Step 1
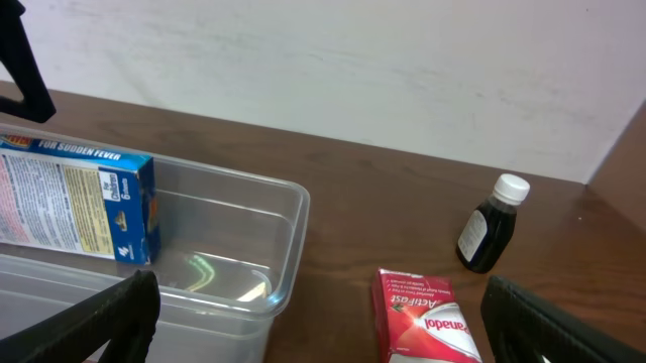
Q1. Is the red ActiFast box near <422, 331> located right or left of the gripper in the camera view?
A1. Right

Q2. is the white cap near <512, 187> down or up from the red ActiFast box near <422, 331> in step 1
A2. Up

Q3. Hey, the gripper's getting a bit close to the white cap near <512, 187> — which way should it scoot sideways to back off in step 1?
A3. Left

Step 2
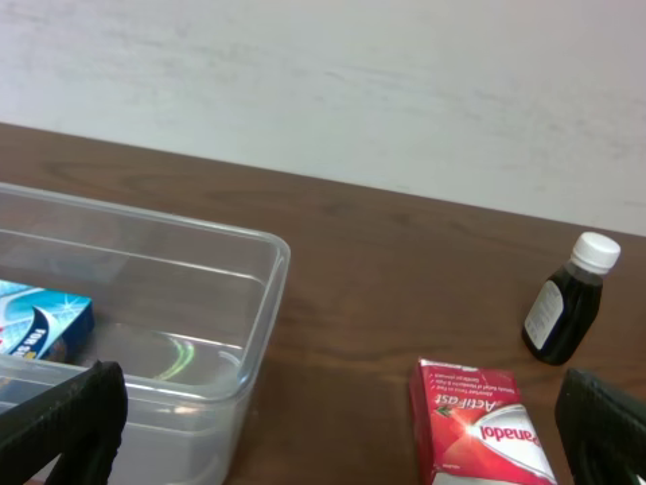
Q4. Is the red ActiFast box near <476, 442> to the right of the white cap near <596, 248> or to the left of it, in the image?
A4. Left

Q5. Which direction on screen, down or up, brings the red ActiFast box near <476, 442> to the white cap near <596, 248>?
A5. Up

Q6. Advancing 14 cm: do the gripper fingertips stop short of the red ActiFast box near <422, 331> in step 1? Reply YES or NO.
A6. NO

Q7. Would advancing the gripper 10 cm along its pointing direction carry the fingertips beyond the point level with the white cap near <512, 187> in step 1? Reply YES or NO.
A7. NO

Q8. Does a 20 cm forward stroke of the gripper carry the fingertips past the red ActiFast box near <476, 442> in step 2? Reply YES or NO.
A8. YES

